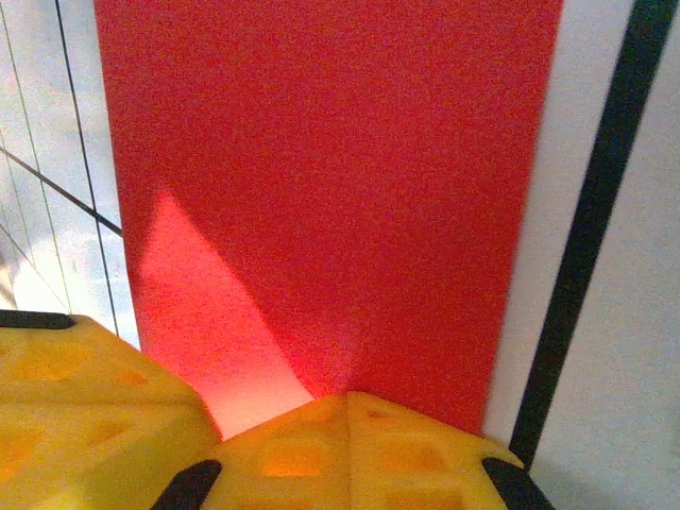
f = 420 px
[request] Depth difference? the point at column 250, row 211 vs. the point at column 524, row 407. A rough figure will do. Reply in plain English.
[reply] The point at column 250, row 211 is 4 cm farther back.
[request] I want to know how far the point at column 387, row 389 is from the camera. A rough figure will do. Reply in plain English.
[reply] 8 cm.
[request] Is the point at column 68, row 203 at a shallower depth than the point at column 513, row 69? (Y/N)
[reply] N
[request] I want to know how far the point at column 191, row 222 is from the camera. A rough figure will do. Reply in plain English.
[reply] I'd say 12 cm.
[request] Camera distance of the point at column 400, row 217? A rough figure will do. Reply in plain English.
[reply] 7 cm.
